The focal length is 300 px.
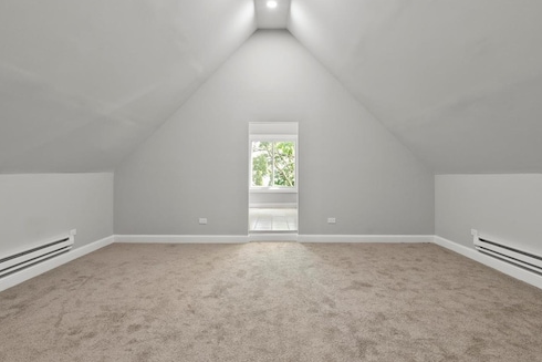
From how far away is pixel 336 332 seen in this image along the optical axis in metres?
2.26

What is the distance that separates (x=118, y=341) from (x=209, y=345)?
0.64 metres

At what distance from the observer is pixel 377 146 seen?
5.00 meters

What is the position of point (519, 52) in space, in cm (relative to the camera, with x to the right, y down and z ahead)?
(161, -84, 192)

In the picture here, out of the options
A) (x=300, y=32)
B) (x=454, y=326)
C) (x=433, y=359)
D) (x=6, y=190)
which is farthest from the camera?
(x=300, y=32)

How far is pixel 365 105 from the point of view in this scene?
4893 mm

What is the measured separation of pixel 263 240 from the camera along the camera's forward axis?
16.9ft

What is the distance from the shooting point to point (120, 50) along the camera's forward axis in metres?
2.65

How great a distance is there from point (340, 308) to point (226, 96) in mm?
3689

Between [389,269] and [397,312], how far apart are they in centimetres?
121

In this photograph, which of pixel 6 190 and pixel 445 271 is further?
pixel 445 271

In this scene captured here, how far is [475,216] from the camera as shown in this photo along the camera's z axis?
413 cm

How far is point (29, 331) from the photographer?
2267 millimetres

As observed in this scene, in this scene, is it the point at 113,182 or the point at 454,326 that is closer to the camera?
the point at 454,326

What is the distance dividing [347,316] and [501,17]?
2371 mm

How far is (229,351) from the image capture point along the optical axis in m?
2.02

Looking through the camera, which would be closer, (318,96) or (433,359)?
(433,359)

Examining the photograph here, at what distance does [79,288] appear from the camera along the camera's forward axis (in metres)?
3.12

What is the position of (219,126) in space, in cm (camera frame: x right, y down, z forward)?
(-86, -92, 501)

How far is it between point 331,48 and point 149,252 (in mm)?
3922

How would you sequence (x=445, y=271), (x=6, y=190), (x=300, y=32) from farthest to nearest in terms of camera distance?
1. (x=300, y=32)
2. (x=445, y=271)
3. (x=6, y=190)

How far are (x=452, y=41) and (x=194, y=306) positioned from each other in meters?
3.07

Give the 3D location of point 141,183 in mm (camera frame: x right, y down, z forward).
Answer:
(-2159, 28, 5009)
